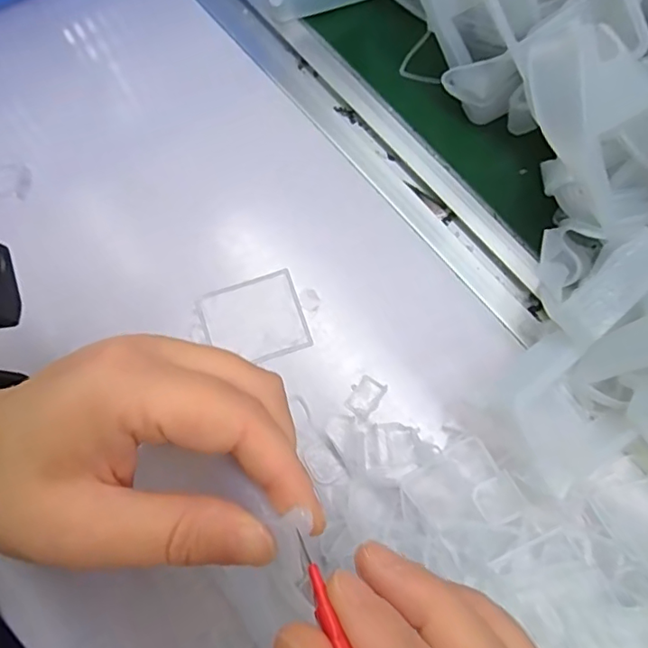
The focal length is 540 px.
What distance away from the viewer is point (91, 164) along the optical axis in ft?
1.42

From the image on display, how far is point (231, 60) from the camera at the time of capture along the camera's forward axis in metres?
0.39

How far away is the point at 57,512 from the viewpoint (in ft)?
0.46

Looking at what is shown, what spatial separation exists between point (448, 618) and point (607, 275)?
0.490ft

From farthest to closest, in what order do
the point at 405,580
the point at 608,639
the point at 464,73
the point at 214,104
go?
1. the point at 214,104
2. the point at 464,73
3. the point at 608,639
4. the point at 405,580

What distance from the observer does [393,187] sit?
30.5cm

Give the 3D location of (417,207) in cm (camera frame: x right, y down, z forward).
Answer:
(5.3, -6.6, 30.4)

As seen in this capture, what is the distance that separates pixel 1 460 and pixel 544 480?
0.649 ft

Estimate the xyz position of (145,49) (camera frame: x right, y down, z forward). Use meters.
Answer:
(-0.125, -0.193, 0.376)

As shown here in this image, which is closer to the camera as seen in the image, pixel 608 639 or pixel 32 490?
pixel 32 490

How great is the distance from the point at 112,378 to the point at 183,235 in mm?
354

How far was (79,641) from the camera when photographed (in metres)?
0.24

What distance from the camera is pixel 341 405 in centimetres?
26.6

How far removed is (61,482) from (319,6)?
0.31 meters

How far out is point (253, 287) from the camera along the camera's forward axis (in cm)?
28.2

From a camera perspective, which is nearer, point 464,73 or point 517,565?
point 517,565

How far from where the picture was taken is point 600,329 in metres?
0.22

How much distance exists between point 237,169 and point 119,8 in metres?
0.14

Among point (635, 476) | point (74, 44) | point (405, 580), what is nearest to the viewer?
point (405, 580)

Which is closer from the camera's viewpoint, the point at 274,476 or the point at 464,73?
the point at 274,476

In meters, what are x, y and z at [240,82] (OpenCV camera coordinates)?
(-0.063, -0.182, 0.405)

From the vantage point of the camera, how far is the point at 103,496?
0.15m

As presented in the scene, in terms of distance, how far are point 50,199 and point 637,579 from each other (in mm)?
471
